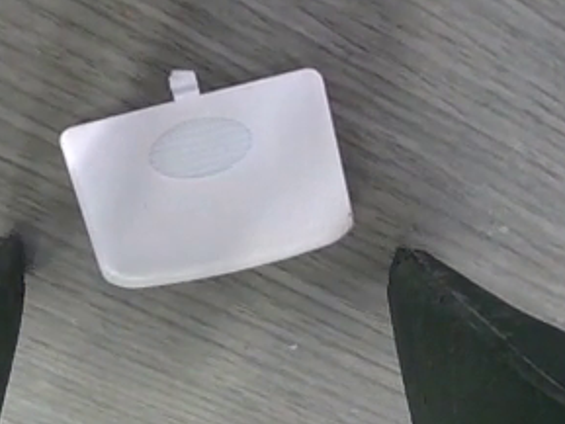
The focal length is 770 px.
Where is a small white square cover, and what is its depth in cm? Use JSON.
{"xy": [212, 184], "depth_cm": 14.4}
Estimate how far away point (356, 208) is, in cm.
14.9
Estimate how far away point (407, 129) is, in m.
0.143
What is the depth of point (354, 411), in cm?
16.7
